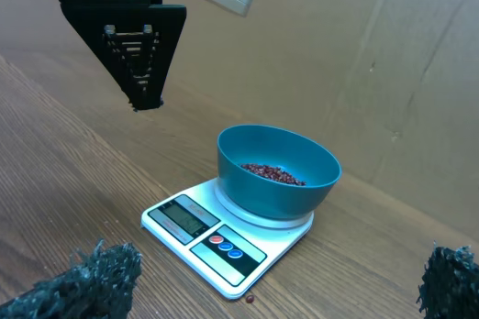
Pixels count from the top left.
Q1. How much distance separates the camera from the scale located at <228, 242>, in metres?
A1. 0.337 metres

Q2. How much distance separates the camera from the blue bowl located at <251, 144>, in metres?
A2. 0.459 metres

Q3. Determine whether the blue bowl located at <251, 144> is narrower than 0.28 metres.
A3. yes

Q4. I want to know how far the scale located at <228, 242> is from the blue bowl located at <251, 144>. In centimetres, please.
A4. 16.7 centimetres

